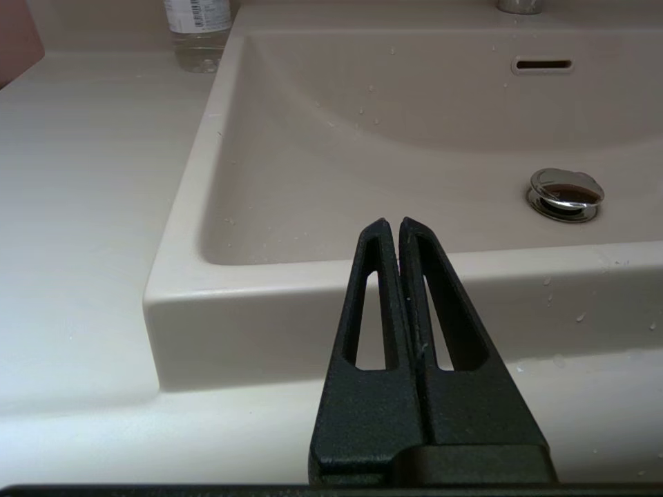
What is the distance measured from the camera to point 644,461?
0.584 ft

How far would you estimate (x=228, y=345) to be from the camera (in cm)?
18.0

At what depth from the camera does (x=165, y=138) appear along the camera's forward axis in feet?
1.225

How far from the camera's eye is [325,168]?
398 millimetres

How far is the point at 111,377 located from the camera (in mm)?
205

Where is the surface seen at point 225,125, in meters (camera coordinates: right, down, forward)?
(-0.060, -0.069, 0.257)

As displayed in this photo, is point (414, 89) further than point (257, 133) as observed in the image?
Yes

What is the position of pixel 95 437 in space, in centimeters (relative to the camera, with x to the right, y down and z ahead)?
(-9.5, 7.6, 18.3)

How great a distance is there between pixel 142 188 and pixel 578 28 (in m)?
0.446

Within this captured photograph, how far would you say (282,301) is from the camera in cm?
16.8

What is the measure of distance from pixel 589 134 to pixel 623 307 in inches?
14.47

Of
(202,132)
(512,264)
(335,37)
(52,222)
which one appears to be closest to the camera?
(512,264)

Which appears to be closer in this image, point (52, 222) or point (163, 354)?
point (163, 354)

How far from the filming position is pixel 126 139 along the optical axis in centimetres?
37.5

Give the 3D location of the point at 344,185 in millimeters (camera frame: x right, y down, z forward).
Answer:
(12, -55, 392)

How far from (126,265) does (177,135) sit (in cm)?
15.5

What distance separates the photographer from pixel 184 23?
1.507 feet

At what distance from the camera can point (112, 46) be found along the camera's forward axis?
526 mm

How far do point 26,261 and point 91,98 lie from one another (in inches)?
9.03

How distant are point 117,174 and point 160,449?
0.733ft

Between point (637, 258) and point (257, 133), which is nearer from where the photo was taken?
point (637, 258)

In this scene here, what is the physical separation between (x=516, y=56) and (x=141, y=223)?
392 millimetres

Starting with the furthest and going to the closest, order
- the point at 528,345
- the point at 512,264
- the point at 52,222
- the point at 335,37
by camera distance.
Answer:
the point at 335,37
the point at 52,222
the point at 528,345
the point at 512,264
